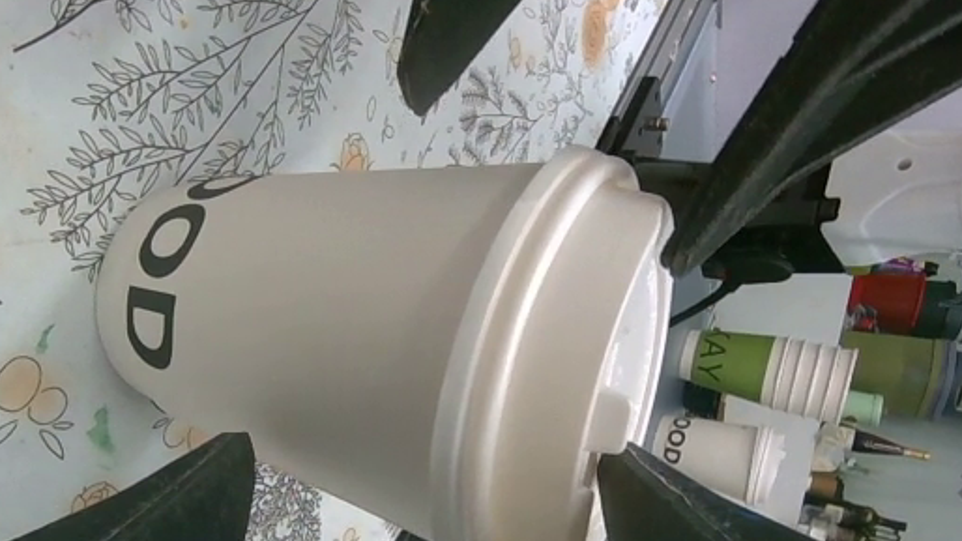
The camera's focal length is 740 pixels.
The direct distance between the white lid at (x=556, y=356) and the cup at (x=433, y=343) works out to 2.1 cm.
